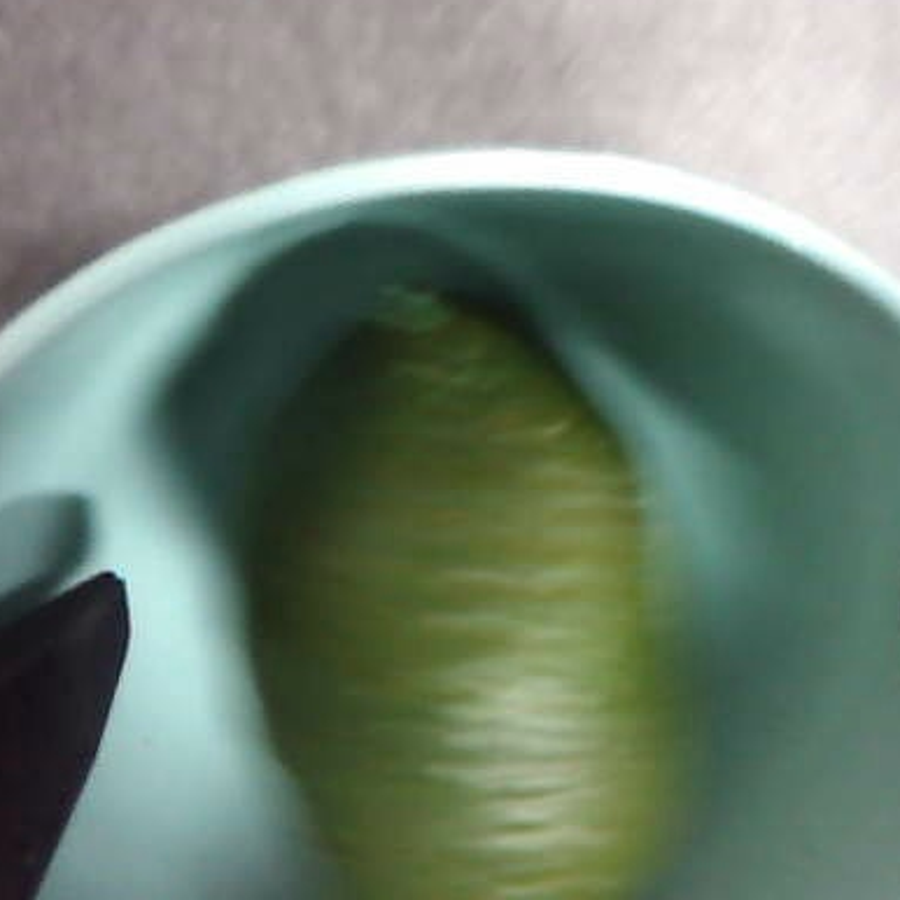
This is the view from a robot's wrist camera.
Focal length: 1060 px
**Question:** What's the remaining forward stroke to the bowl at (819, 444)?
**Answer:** The bowl is 28 mm ahead.

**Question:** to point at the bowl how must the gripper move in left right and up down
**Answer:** 40 mm right and 6 mm up in the tool frame.

